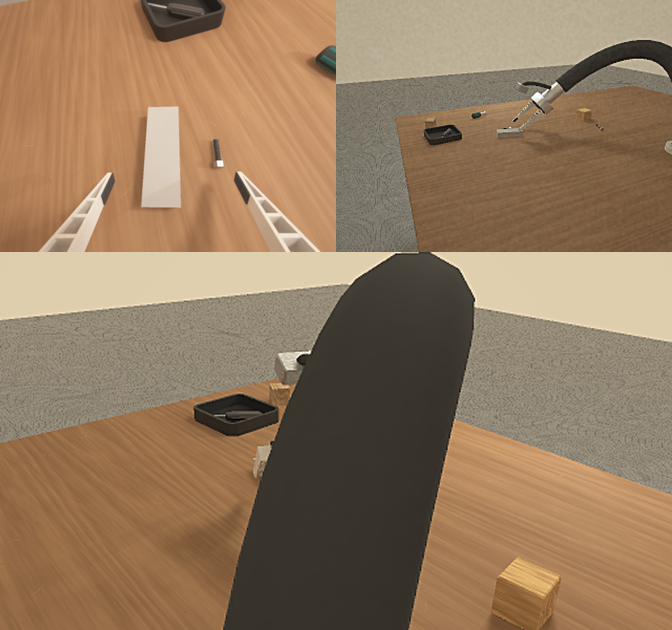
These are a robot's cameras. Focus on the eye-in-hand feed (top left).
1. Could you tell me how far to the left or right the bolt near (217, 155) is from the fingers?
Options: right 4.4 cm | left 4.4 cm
right 4.4 cm
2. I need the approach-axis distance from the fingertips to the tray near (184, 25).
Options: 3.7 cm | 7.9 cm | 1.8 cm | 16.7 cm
16.7 cm
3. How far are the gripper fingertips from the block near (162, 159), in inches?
0.9 in
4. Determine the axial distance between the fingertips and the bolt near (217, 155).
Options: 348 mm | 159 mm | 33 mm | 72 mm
33 mm
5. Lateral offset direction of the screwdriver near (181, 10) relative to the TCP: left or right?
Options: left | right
right
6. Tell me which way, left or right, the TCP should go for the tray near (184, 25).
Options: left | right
right
